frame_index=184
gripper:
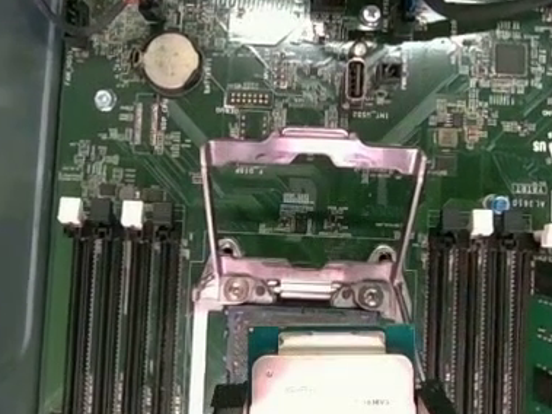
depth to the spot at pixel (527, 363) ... 19.5cm
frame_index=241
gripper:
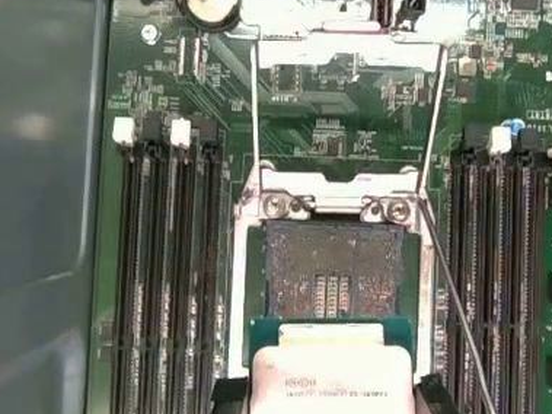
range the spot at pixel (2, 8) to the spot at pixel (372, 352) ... 13.2cm
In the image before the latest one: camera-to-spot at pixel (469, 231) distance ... 18.9cm
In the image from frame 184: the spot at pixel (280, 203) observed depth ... 20.6cm
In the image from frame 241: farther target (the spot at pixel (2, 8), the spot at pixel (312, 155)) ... the spot at pixel (312, 155)
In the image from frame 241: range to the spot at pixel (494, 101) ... 21.9cm
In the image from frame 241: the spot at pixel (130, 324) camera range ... 22.0cm
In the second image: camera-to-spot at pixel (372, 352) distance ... 15.4cm
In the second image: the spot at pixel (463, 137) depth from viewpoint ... 20.4cm
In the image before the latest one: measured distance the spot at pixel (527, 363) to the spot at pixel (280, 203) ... 10.0cm
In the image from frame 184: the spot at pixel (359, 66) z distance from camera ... 19.4cm
